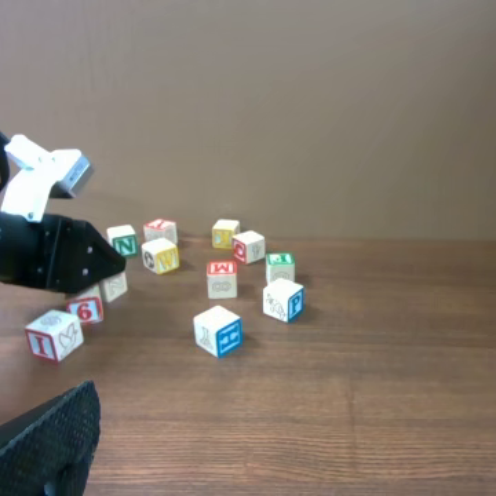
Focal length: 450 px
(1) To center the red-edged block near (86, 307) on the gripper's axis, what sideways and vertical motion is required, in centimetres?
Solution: left 22.2; down 15.9
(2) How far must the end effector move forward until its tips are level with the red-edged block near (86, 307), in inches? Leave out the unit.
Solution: 11.4
